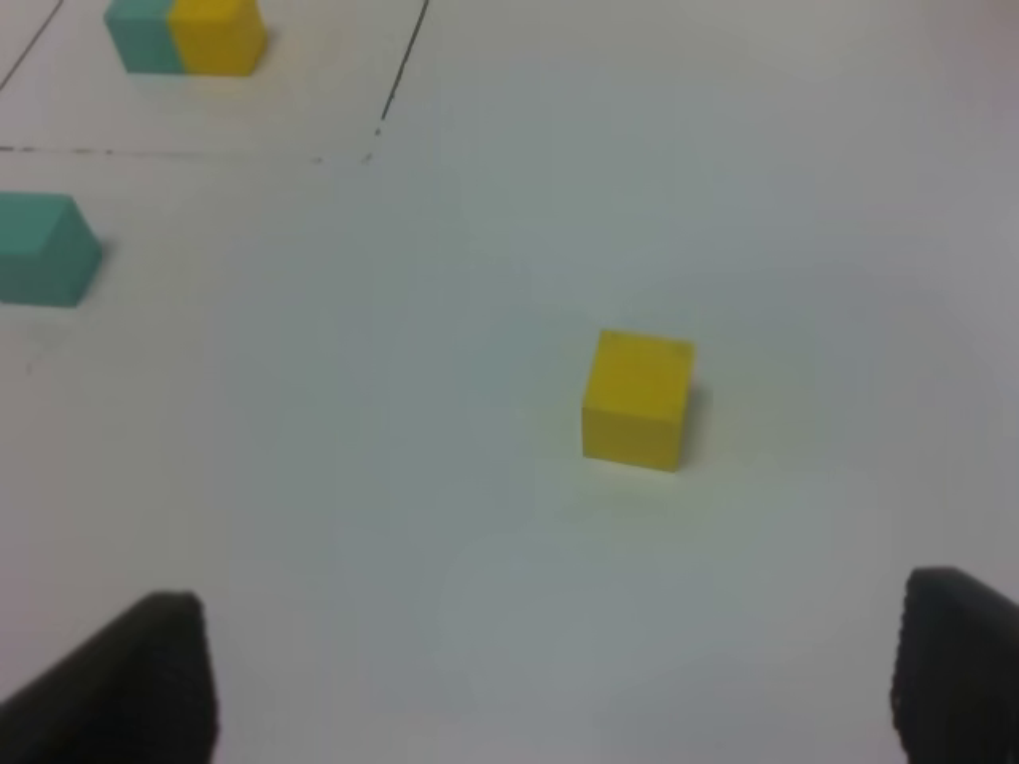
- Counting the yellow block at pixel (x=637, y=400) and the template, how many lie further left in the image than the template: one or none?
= none
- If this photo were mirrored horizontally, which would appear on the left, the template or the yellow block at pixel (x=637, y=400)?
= the yellow block
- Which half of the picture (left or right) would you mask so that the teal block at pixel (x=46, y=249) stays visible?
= right
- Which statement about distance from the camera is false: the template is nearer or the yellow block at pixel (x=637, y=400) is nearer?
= the template is nearer
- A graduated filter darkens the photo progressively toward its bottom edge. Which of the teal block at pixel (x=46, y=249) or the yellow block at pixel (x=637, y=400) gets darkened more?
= the yellow block
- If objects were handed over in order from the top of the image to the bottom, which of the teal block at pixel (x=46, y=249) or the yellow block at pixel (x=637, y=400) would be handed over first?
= the teal block
